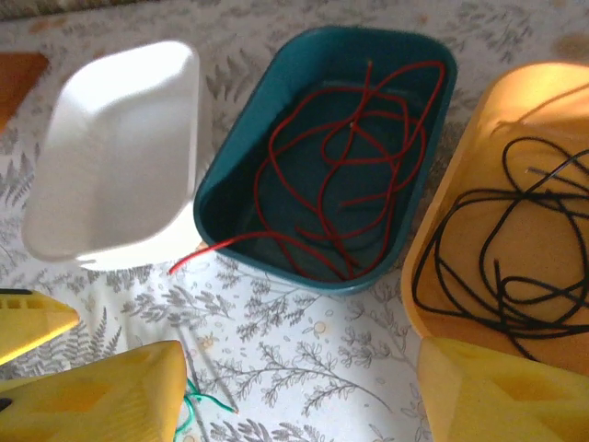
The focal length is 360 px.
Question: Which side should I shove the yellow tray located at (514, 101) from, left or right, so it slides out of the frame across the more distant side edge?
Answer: Right

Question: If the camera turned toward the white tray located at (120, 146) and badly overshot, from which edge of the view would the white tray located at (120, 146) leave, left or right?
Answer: Right

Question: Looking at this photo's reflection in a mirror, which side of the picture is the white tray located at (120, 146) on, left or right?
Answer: Right

